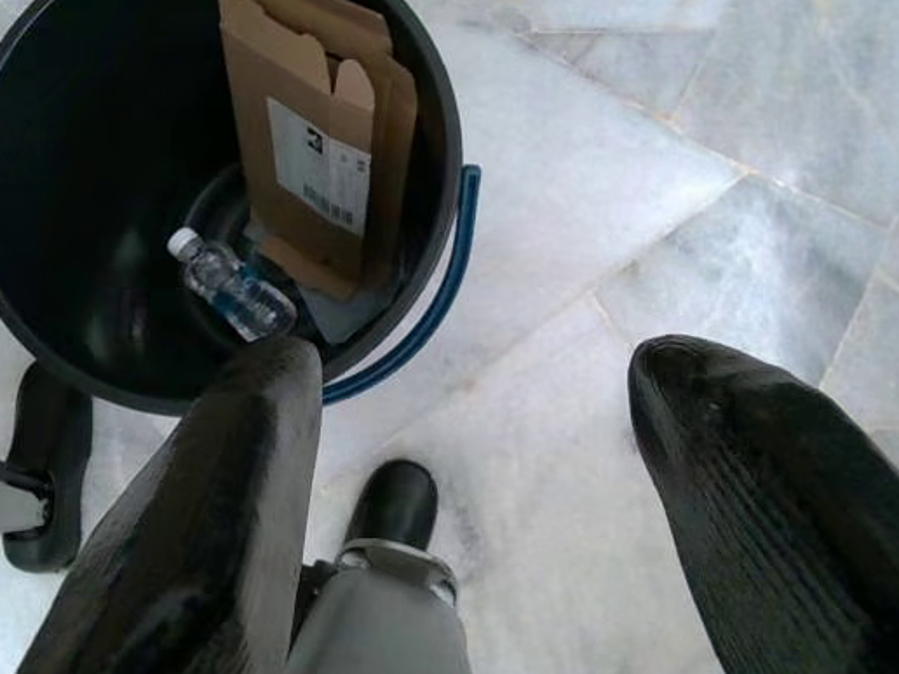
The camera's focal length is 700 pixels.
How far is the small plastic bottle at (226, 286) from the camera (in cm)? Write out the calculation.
True size ~ 4.8 cm
Opposite edges: (211, 304), (246, 265)
Size in pixels = sqrt((246 - 211)**2 + (304 - 265)**2) = 52 px
Distance from the camera = focal length * true size / size in pixels = 700 * 4.8 / 52 = 64.6 cm
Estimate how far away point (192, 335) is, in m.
0.64
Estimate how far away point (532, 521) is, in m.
0.64
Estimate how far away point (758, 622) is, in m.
0.07
